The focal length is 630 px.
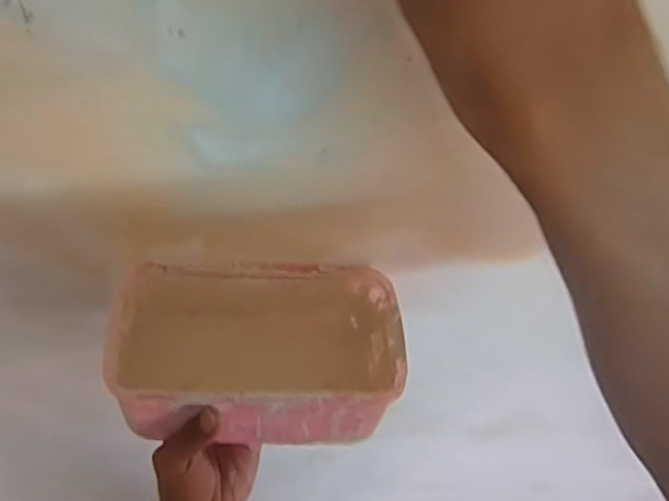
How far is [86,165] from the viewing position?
33.5cm

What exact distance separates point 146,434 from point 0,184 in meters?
0.18

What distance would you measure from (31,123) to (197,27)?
0.342 feet

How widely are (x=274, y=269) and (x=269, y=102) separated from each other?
0.15 metres

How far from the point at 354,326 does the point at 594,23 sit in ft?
1.07

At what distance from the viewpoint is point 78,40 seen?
277mm

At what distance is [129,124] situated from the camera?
0.32m

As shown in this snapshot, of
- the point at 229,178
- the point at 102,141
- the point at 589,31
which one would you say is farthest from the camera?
the point at 229,178

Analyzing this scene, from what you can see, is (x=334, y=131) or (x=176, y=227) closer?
(x=334, y=131)

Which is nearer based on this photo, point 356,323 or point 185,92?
point 185,92

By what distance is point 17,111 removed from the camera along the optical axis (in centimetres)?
30.2

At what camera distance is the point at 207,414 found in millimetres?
372

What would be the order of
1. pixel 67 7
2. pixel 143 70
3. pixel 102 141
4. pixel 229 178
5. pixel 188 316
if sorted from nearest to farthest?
pixel 67 7 → pixel 143 70 → pixel 102 141 → pixel 229 178 → pixel 188 316

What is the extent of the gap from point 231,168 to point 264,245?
0.256ft

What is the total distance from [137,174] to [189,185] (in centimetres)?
3.0

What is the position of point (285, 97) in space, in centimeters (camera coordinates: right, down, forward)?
(-2.6, -7.6, 31.5)

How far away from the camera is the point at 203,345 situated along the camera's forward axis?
18.29 inches

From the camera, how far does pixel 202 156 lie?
34.0 cm

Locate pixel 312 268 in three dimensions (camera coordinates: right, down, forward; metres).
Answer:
(-0.017, 0.013, 0.438)

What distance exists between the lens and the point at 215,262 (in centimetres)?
42.6

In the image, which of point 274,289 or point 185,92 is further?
point 274,289

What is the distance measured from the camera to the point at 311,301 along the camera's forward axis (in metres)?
0.47

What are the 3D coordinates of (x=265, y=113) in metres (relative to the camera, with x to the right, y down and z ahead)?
(-0.037, -0.070, 0.322)
